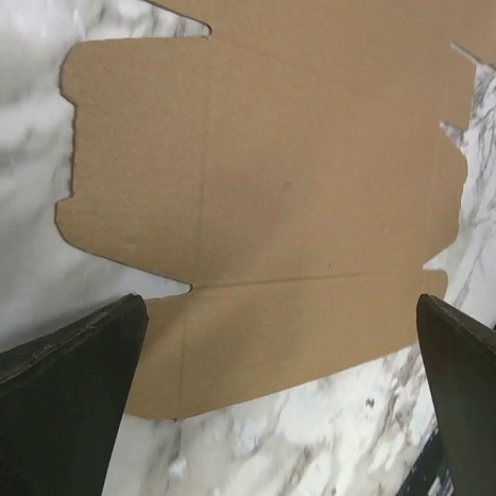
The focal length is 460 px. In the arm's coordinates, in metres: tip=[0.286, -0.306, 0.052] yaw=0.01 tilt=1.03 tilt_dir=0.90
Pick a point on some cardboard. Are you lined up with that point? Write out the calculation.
Cardboard: at (269, 166)
Where the gripper would land if lowered straight down: (208, 285)
Gap right in the image ≈ 0.029 m
Gap up in the image ≈ 0.045 m
Image right, in the arm's axes = (cos(yaw), sin(yaw)) = (cos(0.01), sin(0.01)) = (1.000, 0.010)
Image up, in the arm's axes = (-sin(yaw), cos(yaw)) = (-0.010, 1.000)
Move = gap right * image right + gap up * image up = 0.029 * (1.000, 0.010) + 0.045 * (-0.010, 1.000) = (0.029, 0.045) m
Target = tip + move = (0.286, -0.306) + (0.029, 0.045) = (0.315, -0.261) m
Length of the move = sqrt(0.029^2 + 0.045^2) = 0.054 m
Lined up (within 0.02 m)? 0.054 >= 0.02, so no
